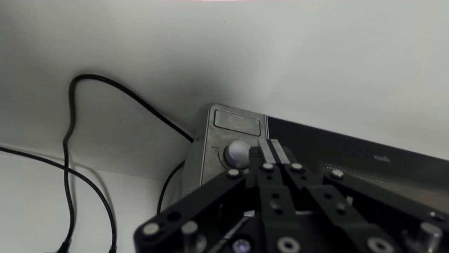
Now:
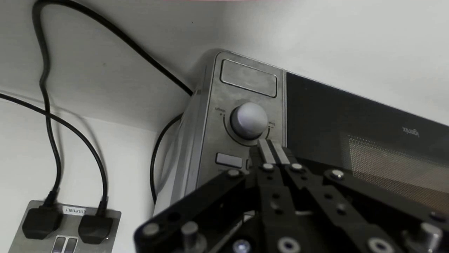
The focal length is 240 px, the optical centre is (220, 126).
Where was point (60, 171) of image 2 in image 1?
[73, 222]
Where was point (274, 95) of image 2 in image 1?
[258, 134]
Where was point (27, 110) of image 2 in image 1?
[48, 167]
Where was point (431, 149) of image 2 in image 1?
[402, 173]
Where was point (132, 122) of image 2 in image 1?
[139, 172]
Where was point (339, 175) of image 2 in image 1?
on the gripper
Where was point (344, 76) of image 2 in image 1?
[315, 117]
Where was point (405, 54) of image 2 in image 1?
[356, 96]
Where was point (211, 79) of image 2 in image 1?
[207, 125]
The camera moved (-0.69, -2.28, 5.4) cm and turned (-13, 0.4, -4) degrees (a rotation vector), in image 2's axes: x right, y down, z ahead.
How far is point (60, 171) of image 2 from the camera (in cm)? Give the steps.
In image 1: (73, 222)
Lens distortion: small
Corrected for the turn = (73, 222) rotated by (13, -0.4, 4) degrees = (75, 154)
Disparity in y = 154 - 171 = -17 px
Pixels from centre = 154 - 126 = 28 px
Depth = (focal length * move down - pixels from centre * move ahead) / disparity = (240 * (-2.28) - 28 * 5.4) / (-17) = (-547.2 - 151.2) / (-17) = -698.4 / (-17) = 41.1 cm
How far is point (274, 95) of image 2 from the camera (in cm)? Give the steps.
In image 1: (258, 134)
Lens distortion: small
Corrected for the turn = (258, 134) rotated by (13, -0.4, 4) degrees = (258, 82)
Disparity in x = 258 - 274 = -16 px
Pixels from centre = 258 - 220 = 38 px
Depth = (focal length * move right - pixels from centre * move ahead) / disparity = (240 * (-0.69) - 38 * 5.4) / (-16) = (-165.6 - 205.2) / (-16) = -370.8 / (-16) = 23.2 cm
